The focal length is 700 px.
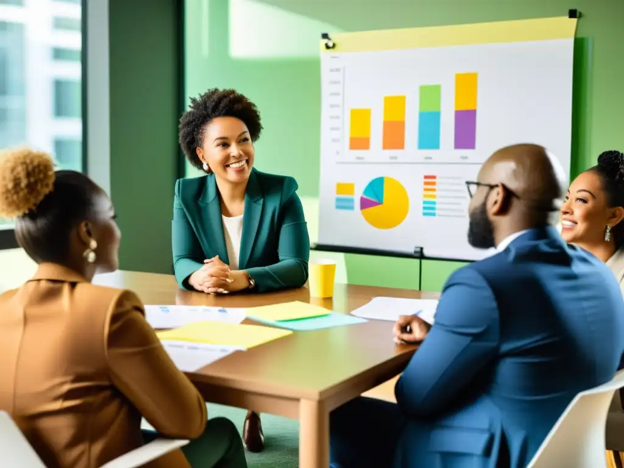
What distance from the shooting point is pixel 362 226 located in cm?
389

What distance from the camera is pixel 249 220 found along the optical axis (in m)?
2.58

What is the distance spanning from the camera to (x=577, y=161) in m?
3.36

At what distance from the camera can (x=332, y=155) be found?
3.93 meters

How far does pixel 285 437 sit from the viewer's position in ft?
9.59

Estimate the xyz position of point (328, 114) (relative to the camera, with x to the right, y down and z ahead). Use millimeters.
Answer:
(94, -669, 3916)

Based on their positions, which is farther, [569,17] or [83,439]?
[569,17]

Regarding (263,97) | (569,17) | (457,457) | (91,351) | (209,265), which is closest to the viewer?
(91,351)

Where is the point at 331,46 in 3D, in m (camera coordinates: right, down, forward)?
(0.11, -1.04, 3.88)

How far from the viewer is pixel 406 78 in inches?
145

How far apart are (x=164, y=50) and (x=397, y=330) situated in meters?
3.31

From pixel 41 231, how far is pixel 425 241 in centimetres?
270

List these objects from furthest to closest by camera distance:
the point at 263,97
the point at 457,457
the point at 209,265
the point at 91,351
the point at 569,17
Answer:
the point at 263,97 → the point at 569,17 → the point at 209,265 → the point at 457,457 → the point at 91,351

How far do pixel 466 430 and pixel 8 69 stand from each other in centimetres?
312

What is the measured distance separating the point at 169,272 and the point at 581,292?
11.4 ft

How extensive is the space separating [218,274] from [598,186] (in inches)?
48.6

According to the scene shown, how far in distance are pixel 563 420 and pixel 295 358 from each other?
54 centimetres

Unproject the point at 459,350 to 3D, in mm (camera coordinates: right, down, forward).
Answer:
(286, 224, 1354)

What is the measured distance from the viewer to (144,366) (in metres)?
1.21

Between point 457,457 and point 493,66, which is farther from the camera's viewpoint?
point 493,66

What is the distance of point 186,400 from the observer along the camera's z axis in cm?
127

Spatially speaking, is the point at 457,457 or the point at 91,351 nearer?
the point at 91,351

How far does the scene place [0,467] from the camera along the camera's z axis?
3.76 ft
